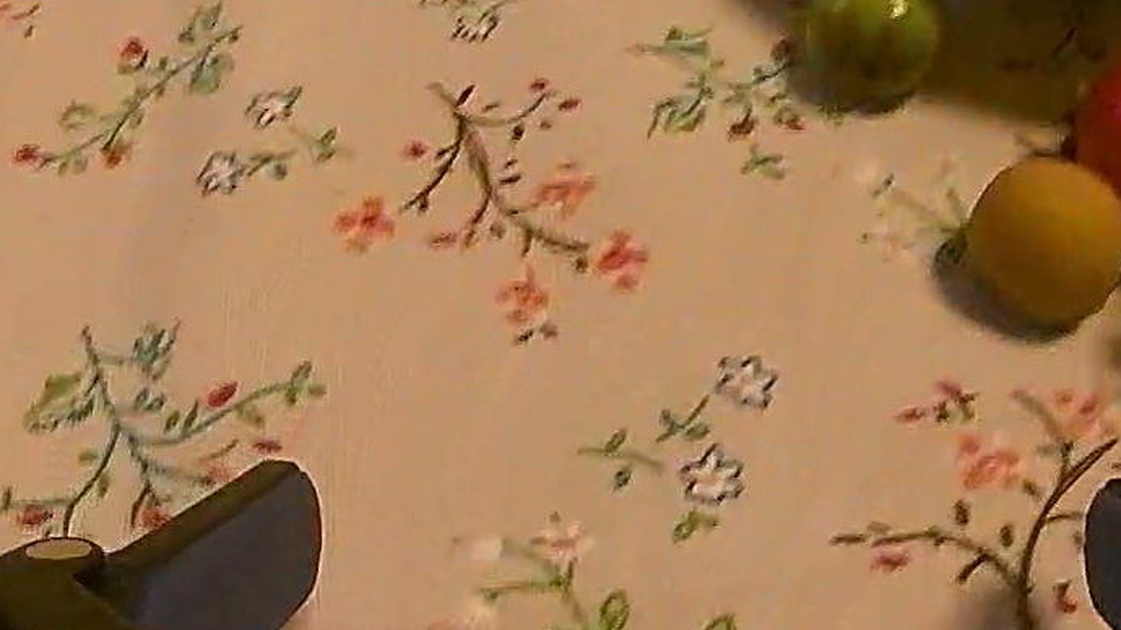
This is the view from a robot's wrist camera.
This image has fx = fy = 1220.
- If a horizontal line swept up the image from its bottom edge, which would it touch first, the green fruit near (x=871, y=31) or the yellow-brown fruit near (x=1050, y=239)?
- The yellow-brown fruit
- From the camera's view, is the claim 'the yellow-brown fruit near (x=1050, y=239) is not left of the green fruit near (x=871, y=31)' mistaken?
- No
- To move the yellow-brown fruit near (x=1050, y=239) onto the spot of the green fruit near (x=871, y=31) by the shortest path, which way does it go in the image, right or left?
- Left
